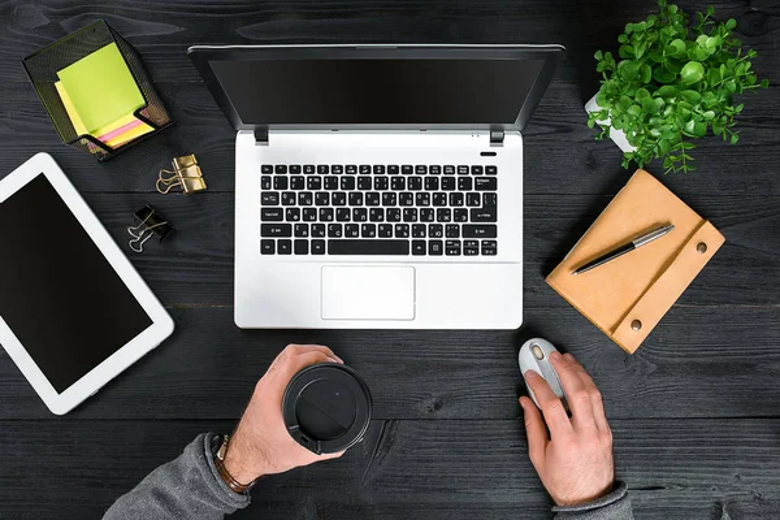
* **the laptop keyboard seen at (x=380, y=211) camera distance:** 991 mm
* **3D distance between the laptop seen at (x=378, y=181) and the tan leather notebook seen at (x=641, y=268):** 314 mm
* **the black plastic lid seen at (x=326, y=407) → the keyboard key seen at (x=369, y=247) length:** 207 mm
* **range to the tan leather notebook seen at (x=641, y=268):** 992 mm
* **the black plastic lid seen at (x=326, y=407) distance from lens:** 867 mm
